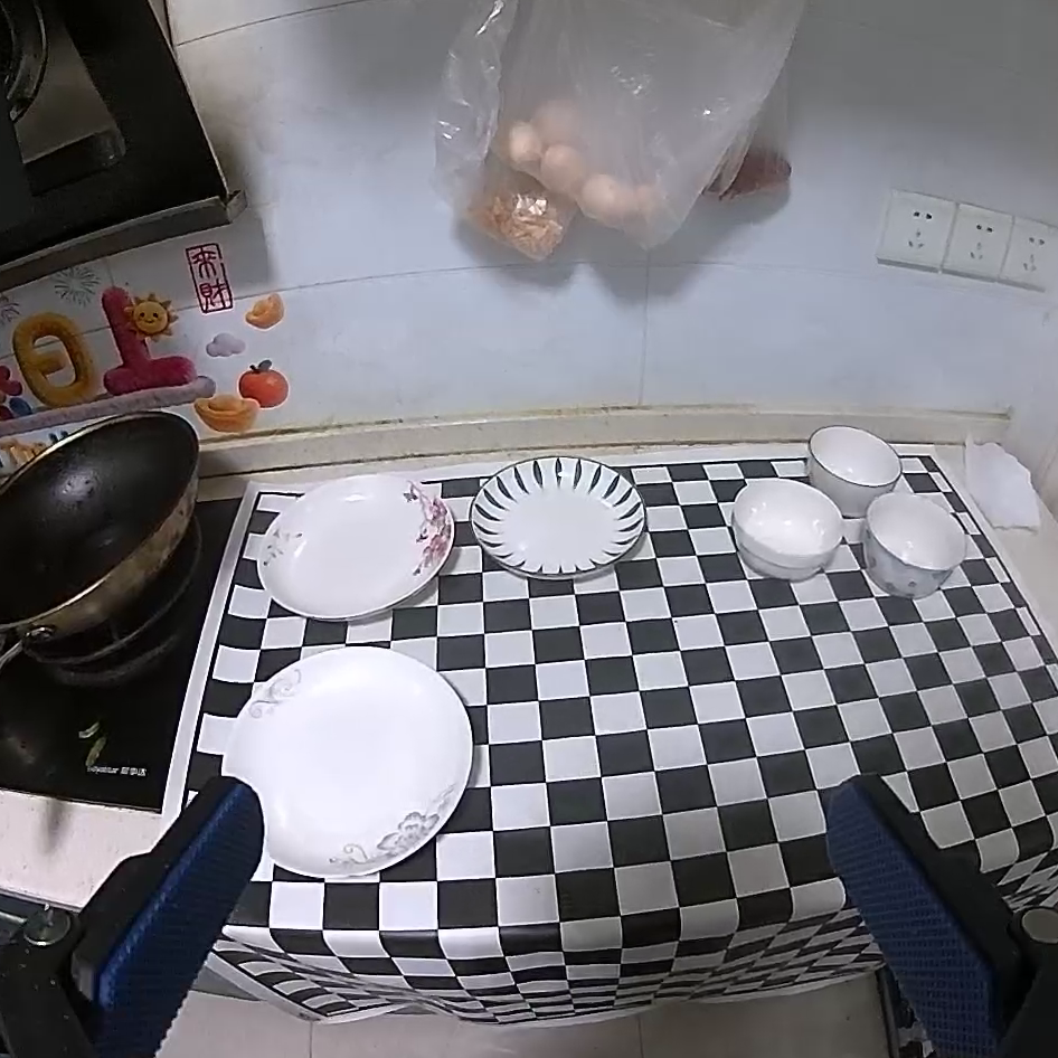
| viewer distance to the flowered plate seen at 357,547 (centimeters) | 73.4 |
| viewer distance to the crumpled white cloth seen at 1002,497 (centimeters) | 75.0 |
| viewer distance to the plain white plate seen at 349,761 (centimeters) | 55.6 |
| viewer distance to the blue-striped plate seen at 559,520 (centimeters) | 75.4 |
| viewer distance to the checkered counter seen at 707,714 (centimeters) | 58.6 |
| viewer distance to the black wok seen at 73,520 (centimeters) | 67.2 |
